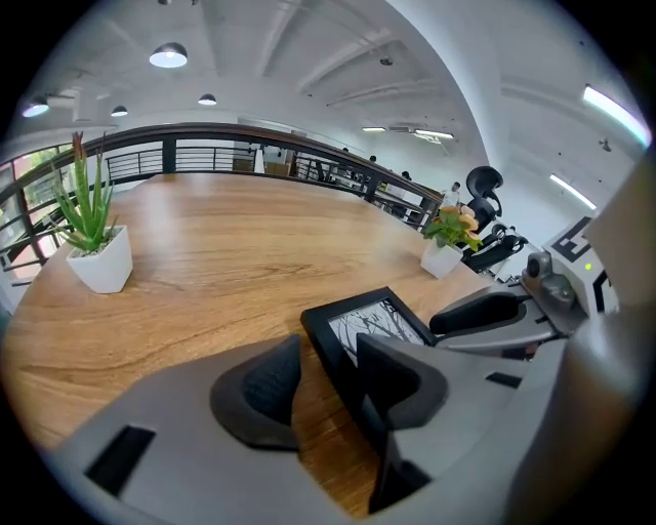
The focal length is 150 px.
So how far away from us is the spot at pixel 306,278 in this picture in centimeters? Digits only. 17.3
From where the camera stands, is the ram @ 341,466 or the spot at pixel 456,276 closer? No ram visible.
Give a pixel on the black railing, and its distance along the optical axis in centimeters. 206,155, 343.1 centimetres
